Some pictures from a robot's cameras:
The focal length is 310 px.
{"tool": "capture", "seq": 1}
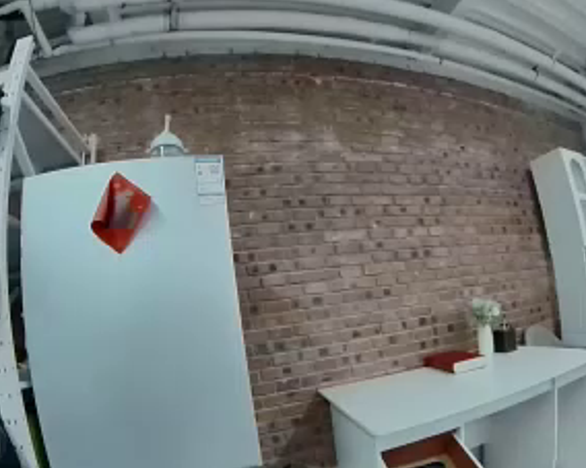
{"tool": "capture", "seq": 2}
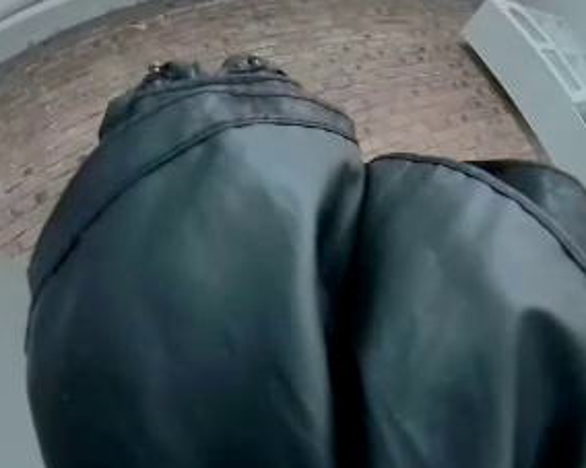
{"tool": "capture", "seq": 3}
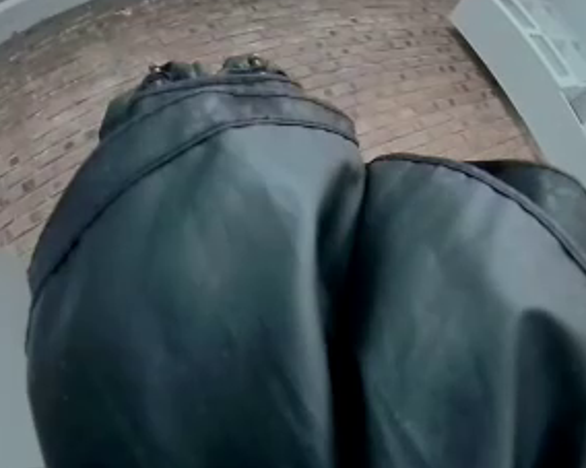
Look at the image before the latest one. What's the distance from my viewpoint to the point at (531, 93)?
Maybe 50.9 in.

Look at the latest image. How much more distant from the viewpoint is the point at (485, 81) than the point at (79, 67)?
Looks like 19.2 in.

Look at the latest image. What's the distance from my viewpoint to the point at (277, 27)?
It's 49.1 in away.

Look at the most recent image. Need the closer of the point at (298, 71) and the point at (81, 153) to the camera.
The point at (81, 153), it seems.

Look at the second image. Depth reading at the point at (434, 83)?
Approximately 54.0 in.

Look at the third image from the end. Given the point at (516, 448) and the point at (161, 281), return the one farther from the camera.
The point at (516, 448) is farther.

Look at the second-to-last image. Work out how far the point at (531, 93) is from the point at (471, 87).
approx 11.5 in

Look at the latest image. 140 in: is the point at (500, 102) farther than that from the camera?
no

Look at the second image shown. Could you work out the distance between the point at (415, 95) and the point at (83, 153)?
Around 50.9 in.

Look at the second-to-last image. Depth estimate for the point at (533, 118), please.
It's 52.3 in away.

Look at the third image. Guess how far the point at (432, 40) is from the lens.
Approximately 58.1 in.

